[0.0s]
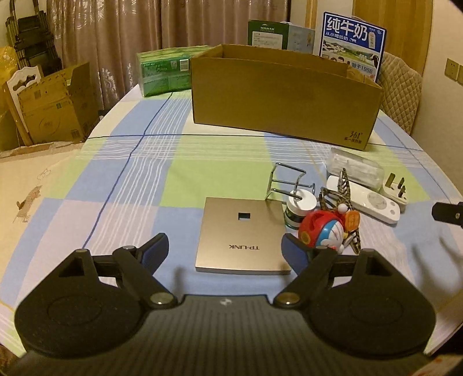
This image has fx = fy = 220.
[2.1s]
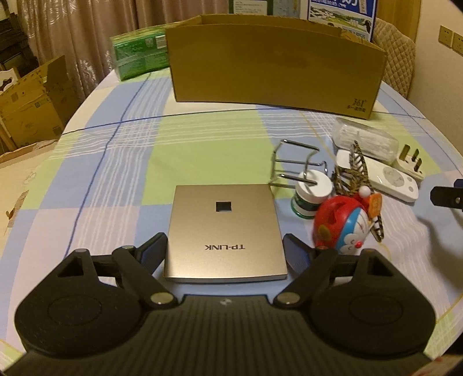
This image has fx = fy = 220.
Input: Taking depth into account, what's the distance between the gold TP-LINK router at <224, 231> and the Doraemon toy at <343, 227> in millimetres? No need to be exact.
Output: 85
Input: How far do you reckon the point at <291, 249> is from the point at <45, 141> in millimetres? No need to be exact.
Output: 1173
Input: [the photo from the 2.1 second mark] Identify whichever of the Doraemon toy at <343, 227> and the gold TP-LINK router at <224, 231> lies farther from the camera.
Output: gold TP-LINK router
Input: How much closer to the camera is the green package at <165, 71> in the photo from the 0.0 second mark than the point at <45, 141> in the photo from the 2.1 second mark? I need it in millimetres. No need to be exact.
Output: 302
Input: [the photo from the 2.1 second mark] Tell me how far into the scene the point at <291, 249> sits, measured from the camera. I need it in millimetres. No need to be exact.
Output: 125
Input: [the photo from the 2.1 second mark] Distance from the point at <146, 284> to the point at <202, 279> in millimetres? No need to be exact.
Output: 73
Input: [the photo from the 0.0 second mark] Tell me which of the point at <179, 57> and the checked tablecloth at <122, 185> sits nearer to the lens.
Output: checked tablecloth at <122, 185>
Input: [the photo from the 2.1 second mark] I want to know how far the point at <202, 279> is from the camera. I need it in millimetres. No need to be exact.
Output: 133
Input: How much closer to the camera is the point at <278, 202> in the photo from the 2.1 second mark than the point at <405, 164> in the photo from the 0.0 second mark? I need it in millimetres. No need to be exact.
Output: 132
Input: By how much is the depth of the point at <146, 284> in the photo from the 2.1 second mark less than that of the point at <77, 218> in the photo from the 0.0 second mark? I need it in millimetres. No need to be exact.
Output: 152
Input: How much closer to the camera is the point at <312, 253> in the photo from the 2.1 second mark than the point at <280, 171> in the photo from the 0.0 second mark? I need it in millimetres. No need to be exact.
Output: 199
